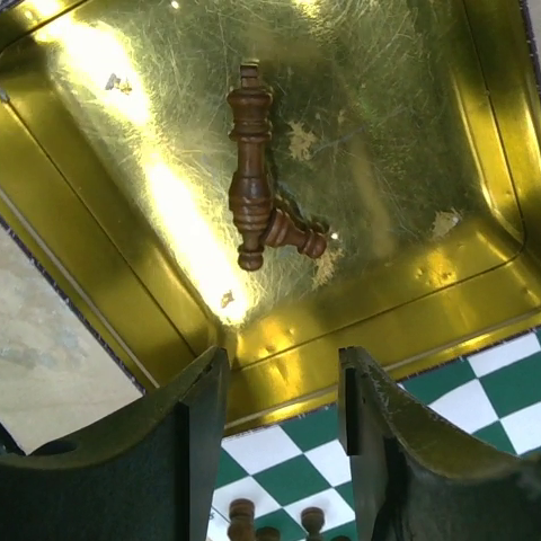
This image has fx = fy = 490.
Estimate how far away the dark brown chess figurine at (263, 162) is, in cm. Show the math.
Actual size ≈ 7.1 cm
Opposite edges: (243, 64), (281, 246)
Size in the image = √((281 − 243)² + (246 − 64)²) = 186 px
Distance from the camera = focal length × actual size / size in the image = 490 × 7.1 / 186 = 18.7 cm
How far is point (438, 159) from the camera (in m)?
0.202
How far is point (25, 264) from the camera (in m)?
0.221
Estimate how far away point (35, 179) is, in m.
0.173
